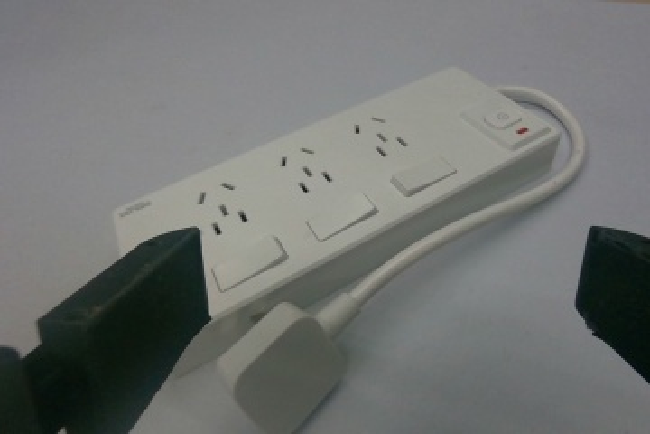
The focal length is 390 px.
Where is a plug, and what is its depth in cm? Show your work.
Location: (282, 366)
Edges: (242, 409), (352, 299)
Span in the image = sqrt((352 - 242)^2 + (409 - 299)^2) = 156 px
Real span ≈ 5.3 cm
Distance = focal length * real span / span in the image = 390 * 5.3 / 156 = 13.2 cm
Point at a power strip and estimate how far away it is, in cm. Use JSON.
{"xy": [307, 210], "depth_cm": 17.9}
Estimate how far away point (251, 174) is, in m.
0.20
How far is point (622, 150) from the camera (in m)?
0.22
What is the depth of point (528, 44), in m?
0.30
